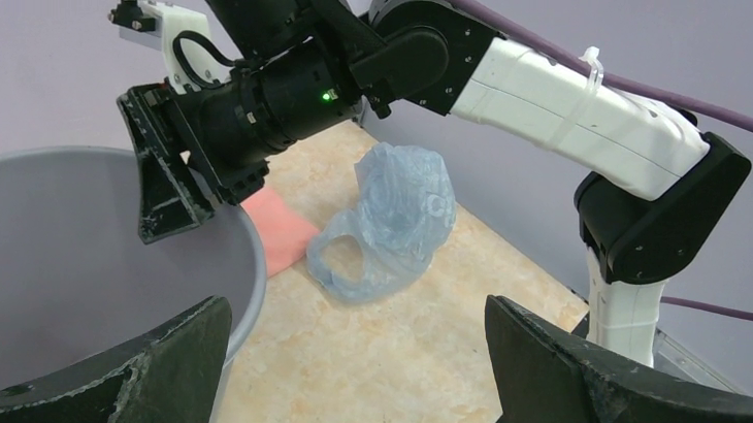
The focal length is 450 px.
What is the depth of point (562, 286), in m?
0.836
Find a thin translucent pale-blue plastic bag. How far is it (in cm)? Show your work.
Location: (398, 222)
Edge pixels: (343, 299), (431, 152)
Apparent span = √((431 - 343)² + (299 - 152)²) = 171 px
Actual span ≈ 28.0 cm
Distance = focal length × actual span / apparent span = 450 × 28.0 / 171 = 73.7 cm
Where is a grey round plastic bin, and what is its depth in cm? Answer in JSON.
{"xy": [43, 284], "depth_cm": 41.1}
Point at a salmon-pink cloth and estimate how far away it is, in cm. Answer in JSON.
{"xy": [286, 231], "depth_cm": 71.9}
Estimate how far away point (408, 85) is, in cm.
26.1
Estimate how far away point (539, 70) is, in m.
0.271
